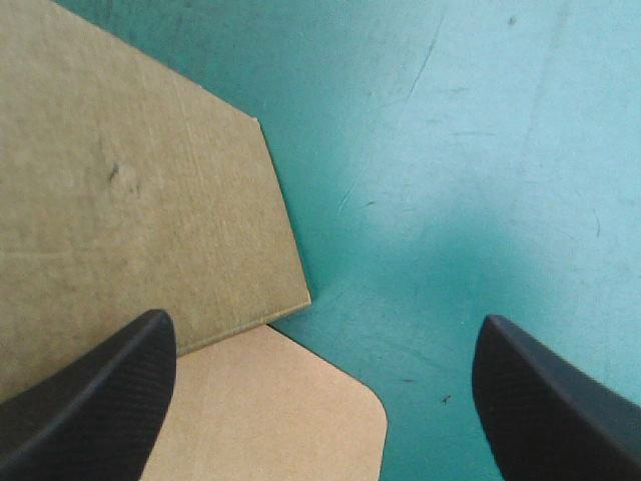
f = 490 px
With respect to the gripper tips, the lateral displacement of the brown cardboard box at (141, 200) is 54mm left.
The brown cardboard box at (141, 200) lies ahead of the gripper tips, along the gripper axis, by 36mm.
The vertical component of the brown cardboard box at (141, 200)'s offset from the gripper axis, in the wrist image, is 26mm up.
